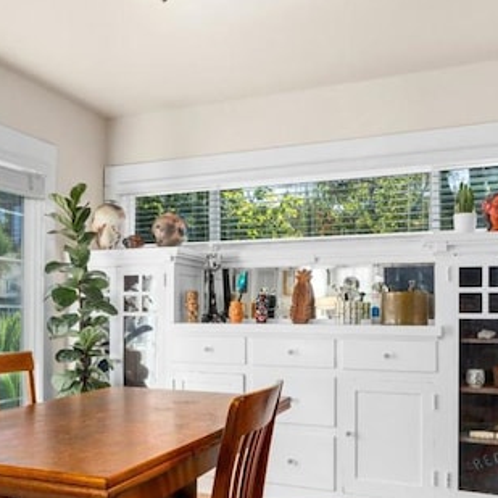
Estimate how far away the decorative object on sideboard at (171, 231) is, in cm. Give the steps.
Edge pixels: (151, 229), (187, 229)
Real span: about 24.3 cm
Span in the image = 187 - 151 = 36 px
Focal length: about 620 px
Distance = focal length * real span / span in the image = 620 * 24.3 / 36 = 418.5 cm
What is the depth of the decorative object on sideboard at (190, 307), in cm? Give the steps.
Edge pixels: (191, 289), (191, 322)
Real span: about 22.3 cm
Span in the image = 322 - 289 = 33 px
Distance = focal length * real span / span in the image = 620 * 22.3 / 33 = 419.0 cm
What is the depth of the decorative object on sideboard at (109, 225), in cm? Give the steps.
Edge pixels: (107, 200), (107, 249)
Real span: about 34.0 cm
Span in the image = 249 - 200 = 49 px
Distance = focal length * real span / span in the image = 620 * 34.0 / 49 = 430.2 cm
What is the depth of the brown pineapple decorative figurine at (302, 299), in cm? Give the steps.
Edge pixels: (304, 268), (302, 324)
Real span: about 35.2 cm
Span in the image = sqrt((304 - 302)^2 + (324 - 268)^2) = 56 px
Distance = focal length * real span / span in the image = 620 * 35.2 / 56 = 389.7 cm
